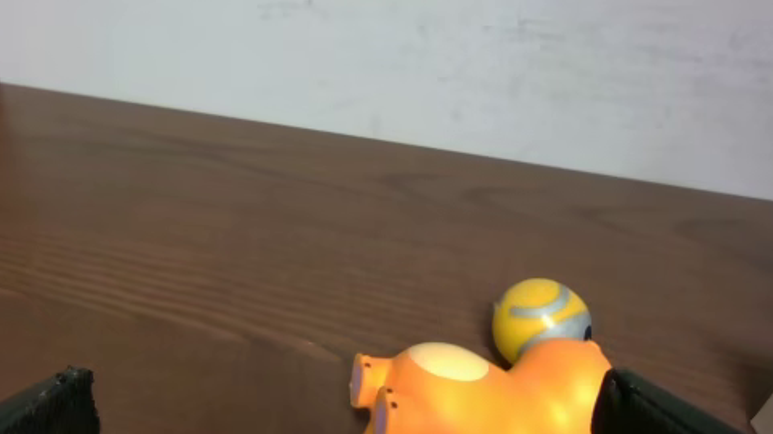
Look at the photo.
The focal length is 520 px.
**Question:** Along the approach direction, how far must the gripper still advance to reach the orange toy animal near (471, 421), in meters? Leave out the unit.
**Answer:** 0.088

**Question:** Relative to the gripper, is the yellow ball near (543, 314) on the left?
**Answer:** No.

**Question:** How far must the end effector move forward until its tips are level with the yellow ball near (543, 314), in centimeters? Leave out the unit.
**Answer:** 17.3

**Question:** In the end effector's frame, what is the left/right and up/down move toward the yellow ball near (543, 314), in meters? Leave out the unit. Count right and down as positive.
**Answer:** 0.119, 0.112

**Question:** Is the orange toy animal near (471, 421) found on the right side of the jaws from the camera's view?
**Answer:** Yes.

